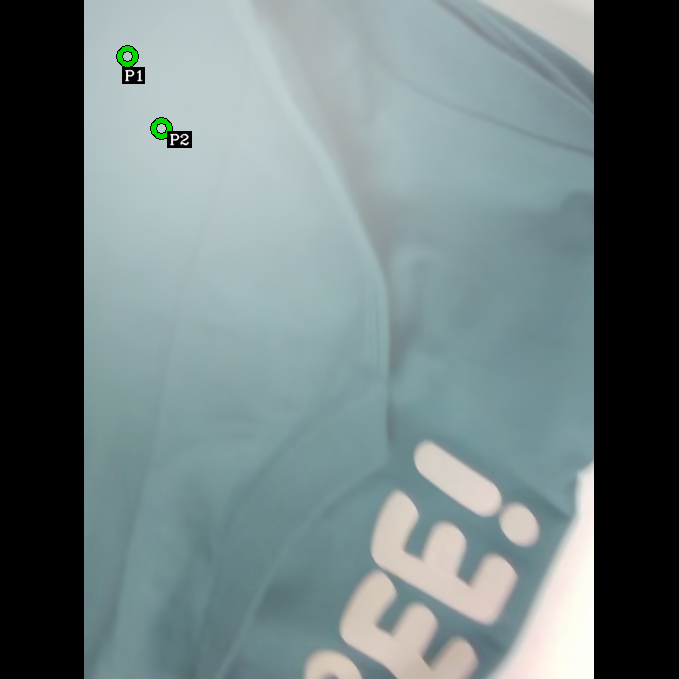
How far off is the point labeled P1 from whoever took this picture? 263 mm
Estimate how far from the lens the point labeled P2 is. 263 mm
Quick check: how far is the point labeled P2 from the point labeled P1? 32 mm
